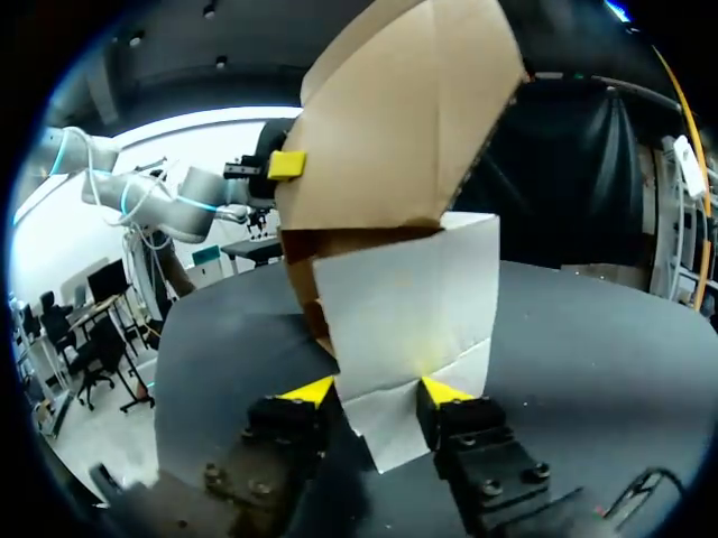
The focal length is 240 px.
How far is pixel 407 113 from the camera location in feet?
0.277

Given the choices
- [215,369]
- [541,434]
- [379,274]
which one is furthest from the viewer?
[215,369]

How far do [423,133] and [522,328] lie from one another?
9.89 inches

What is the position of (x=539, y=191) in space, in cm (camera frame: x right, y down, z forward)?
(58.5, -34.5, 63.8)

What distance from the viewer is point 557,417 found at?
118mm

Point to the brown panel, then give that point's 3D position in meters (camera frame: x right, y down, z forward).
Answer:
(393, 124), at (0.008, -0.077, 0.091)

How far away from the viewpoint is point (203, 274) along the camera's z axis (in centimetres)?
209.9

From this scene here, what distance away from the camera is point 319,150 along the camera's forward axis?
0.148 m

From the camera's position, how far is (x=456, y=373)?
123 millimetres

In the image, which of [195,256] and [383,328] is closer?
[383,328]

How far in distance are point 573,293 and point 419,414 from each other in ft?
1.246

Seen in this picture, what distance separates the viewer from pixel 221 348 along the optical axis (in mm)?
263

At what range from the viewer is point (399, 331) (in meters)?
0.097

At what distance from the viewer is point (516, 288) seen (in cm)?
35.0

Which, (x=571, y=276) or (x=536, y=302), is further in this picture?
(x=571, y=276)

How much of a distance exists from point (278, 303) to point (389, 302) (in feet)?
1.169

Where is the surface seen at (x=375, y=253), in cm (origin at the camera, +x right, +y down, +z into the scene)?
(0.0, -1.2, 8.3)

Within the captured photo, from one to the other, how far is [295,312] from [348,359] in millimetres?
288
